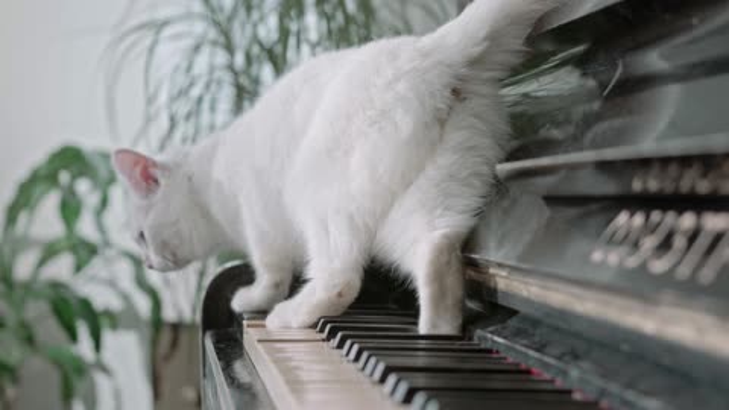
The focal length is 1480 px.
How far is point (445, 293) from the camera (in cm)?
92.1
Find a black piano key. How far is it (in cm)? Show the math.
Position in the image: (471, 384)
Edge pixels: (386, 386), (568, 389)
Size in pixels = sqrt((568 - 386)^2 + (389 - 386)^2) = 182 px
Physical size: about 9.0 cm
Distance from the camera = focal length * physical size / size in pixels = 1480 * 9.0 / 182 = 73.2 cm
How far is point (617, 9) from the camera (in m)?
0.827
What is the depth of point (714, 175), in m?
0.688
